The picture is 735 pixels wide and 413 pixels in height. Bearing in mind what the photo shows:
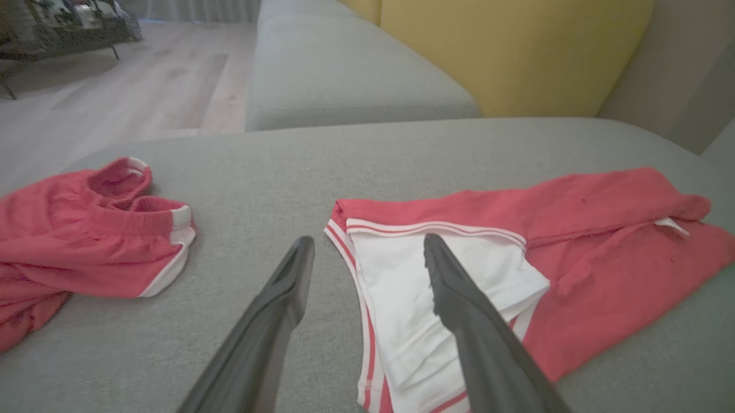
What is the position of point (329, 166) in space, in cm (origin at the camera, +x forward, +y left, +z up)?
(35.5, 4.5, 4.0)

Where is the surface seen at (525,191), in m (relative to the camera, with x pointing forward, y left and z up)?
(0.314, -0.180, 0.008)

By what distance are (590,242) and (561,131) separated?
1.016ft

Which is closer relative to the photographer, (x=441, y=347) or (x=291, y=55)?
(x=441, y=347)

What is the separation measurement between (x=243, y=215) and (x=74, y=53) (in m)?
2.584

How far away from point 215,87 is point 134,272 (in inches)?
62.75

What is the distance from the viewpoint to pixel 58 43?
1.778 meters

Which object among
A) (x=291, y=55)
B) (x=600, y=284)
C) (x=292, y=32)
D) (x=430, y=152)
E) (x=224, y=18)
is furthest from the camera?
(x=224, y=18)

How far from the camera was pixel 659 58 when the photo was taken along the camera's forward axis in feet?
1.891

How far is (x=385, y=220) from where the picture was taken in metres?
0.267

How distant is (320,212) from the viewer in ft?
0.950

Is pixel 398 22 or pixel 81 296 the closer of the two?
pixel 81 296

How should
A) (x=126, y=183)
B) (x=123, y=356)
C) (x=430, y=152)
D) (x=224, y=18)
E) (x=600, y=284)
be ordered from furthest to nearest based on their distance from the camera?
(x=224, y=18) > (x=430, y=152) > (x=126, y=183) > (x=600, y=284) > (x=123, y=356)

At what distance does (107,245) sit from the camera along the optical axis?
19.5 cm

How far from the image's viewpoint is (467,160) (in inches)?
15.15

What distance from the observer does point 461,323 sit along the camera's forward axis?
76 mm

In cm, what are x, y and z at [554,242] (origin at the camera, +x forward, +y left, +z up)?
(26.9, -18.4, -4.3)

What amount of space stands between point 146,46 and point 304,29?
6.075 feet

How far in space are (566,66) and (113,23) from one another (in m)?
2.881

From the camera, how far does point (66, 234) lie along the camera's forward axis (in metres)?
0.216

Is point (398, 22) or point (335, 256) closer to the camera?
point (335, 256)

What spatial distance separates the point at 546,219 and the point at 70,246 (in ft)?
1.313

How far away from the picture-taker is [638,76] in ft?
2.039
